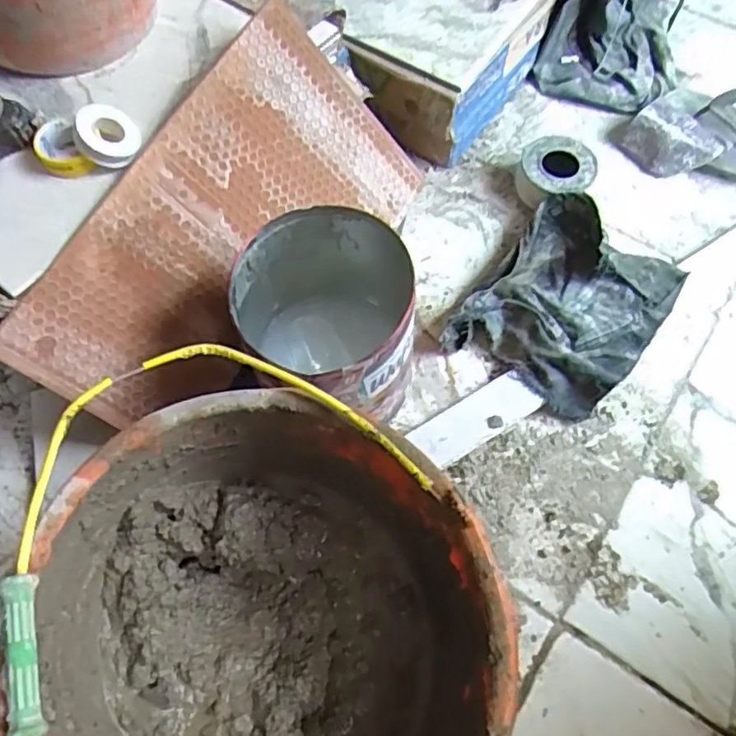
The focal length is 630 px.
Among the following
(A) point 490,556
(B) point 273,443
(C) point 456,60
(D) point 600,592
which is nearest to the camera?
(A) point 490,556

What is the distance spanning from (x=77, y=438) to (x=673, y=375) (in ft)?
1.860

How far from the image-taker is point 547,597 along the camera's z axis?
1.758 feet

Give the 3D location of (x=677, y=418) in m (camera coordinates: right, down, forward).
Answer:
(0.300, 0.049, 0.609)

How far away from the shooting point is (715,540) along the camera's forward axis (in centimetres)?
55.7

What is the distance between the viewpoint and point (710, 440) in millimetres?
600

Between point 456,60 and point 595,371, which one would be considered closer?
point 595,371

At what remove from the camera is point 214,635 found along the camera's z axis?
0.438 metres

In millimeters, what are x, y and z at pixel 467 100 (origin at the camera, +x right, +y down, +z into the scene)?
(105, -284, 666)

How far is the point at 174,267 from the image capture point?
548 mm

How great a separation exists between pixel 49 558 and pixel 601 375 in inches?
18.58

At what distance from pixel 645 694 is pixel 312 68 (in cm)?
62.0

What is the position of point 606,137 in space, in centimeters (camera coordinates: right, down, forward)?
(28.7, -27.7, 75.6)

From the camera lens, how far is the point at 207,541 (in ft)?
1.453

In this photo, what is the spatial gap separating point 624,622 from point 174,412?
407 mm

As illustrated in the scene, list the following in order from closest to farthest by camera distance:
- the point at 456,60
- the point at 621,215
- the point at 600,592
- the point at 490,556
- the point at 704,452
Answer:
the point at 490,556 < the point at 600,592 < the point at 704,452 < the point at 456,60 < the point at 621,215

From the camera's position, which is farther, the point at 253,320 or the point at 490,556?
the point at 253,320

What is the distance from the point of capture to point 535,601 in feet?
1.750

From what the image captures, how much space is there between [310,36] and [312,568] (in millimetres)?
491

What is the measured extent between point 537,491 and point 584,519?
0.155 ft

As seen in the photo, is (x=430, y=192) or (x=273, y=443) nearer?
(x=273, y=443)

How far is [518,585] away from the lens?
537mm

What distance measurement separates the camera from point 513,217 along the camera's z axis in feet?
2.306
